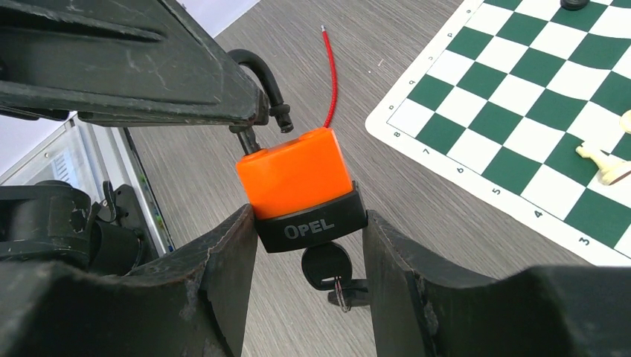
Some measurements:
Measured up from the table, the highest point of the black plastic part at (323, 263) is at 7 inches.
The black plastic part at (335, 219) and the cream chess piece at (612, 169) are 11 inches apart.
